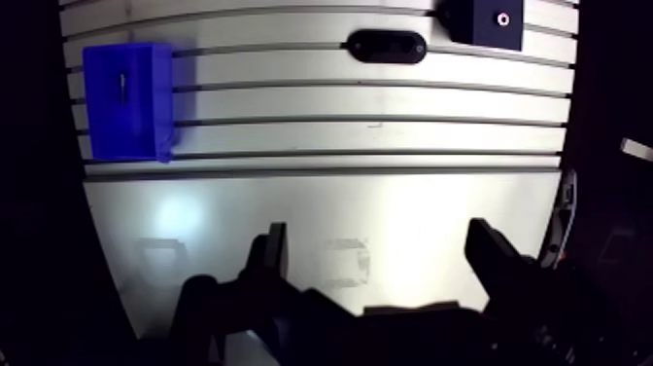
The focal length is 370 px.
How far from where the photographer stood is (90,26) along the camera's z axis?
1.421 feet

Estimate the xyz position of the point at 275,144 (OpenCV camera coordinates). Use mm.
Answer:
(-52, -59, 521)

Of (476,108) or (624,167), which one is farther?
(624,167)

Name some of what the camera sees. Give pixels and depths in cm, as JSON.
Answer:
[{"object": "smooth plate", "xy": [291, 209], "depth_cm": 55.2}]

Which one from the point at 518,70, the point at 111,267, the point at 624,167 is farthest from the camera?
the point at 624,167

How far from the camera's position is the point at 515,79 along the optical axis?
0.482 meters

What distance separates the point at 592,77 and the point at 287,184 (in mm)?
1726

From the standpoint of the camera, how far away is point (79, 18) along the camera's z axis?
42.6cm

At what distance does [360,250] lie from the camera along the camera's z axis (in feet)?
1.924

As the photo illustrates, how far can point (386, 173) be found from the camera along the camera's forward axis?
534 mm

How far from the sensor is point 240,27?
451 millimetres

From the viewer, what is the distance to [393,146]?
0.525 metres

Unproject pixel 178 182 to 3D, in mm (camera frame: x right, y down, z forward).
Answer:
(-198, -6, 527)

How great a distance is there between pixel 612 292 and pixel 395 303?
2534 millimetres

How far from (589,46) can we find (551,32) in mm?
1357

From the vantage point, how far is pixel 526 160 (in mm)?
537

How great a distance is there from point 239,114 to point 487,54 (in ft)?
1.199

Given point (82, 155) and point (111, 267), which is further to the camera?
point (111, 267)
